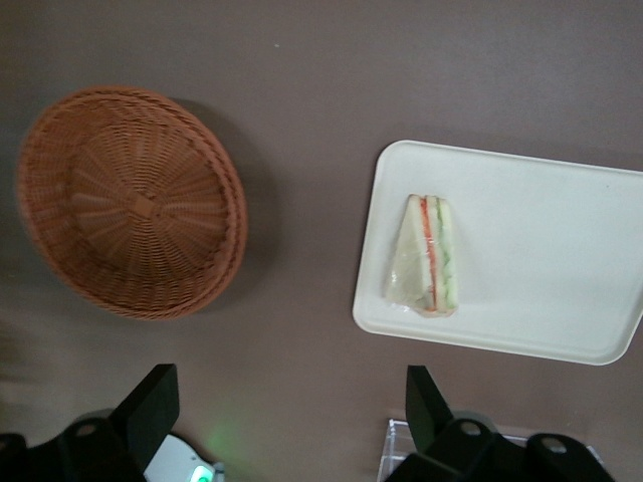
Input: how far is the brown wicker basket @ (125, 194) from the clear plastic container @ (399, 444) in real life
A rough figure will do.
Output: About 22 inches.
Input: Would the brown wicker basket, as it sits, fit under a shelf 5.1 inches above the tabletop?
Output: Yes.
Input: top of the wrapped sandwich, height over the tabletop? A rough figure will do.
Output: About 4 inches.
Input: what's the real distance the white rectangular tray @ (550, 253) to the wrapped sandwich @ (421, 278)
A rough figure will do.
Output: About 8 inches.
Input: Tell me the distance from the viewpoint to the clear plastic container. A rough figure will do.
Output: About 24 inches.
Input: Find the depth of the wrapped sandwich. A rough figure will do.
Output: About 17 inches.
